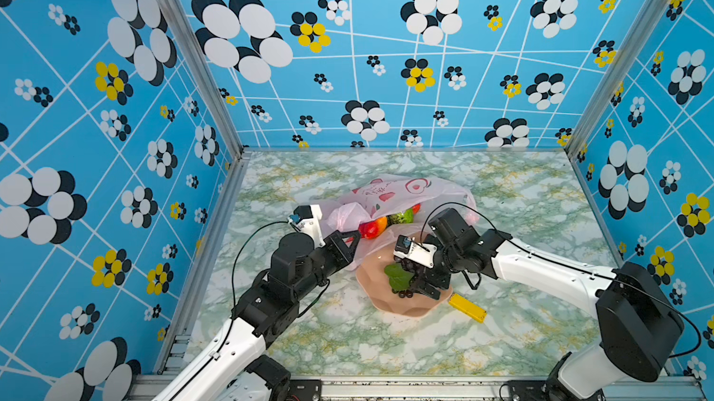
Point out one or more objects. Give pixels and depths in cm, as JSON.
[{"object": "yellow rectangular block", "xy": [472, 310], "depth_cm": 86.8}]
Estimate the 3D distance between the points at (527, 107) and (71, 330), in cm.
124.6
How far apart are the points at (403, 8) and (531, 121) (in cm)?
57.7
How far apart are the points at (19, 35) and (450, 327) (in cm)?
97.5
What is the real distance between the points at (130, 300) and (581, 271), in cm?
88.1
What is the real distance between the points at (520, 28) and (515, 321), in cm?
76.2
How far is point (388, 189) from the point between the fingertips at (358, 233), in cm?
20.9
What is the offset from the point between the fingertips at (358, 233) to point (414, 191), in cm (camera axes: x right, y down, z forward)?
13.5, -8.7, 15.1
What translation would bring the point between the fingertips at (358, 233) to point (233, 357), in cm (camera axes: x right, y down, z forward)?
-15.7, 13.5, -26.4
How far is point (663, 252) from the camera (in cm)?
86.5
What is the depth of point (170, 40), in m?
0.896
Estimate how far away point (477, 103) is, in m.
1.123
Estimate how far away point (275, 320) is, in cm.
53.6
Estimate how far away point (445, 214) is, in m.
0.687
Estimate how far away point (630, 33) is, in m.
0.932
